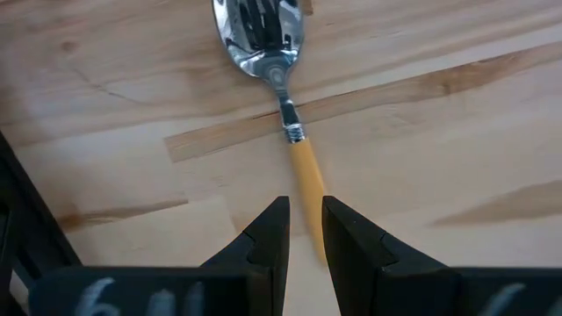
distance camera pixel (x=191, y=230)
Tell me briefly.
I'd say 19.7 cm.
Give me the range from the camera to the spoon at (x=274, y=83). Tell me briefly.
Estimated at 16.0 cm.
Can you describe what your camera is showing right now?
A shiny metal utensil with a yellow handle lies on a light wooden surface, with black gripper fingers in the foreground.
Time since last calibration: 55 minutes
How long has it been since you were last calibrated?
55 minutes
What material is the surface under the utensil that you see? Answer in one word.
Wood
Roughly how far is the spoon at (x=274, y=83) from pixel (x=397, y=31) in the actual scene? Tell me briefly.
It's about 7.6 cm.
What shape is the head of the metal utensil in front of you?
Rounded oval
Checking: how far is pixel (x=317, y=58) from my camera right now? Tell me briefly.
It's roughly 16.3 cm from the lens.
